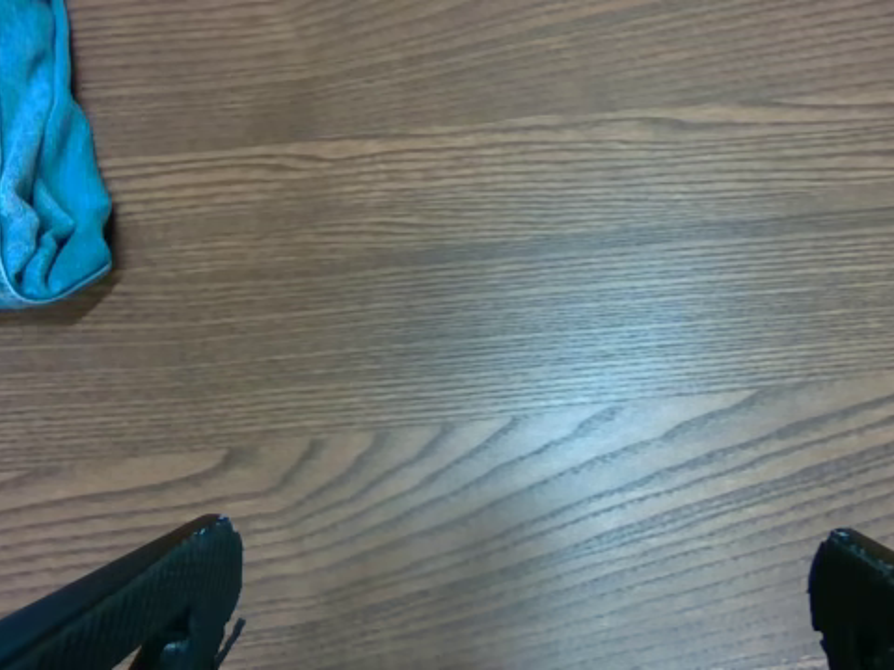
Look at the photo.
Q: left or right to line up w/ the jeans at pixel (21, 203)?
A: left
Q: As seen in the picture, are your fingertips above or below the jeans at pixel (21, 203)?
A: below
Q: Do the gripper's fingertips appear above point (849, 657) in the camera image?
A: yes
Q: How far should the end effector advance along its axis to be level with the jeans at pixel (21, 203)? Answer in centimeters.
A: 20.2
